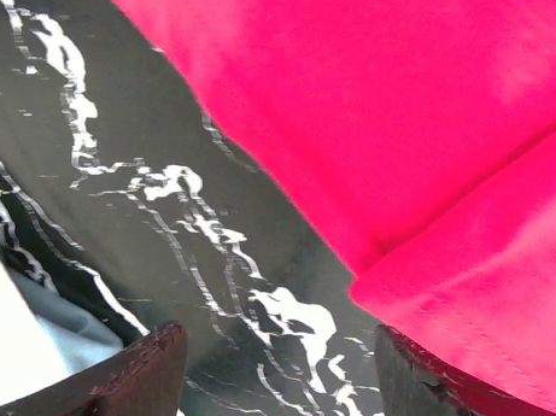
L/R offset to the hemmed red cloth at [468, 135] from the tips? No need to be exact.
right: 5cm
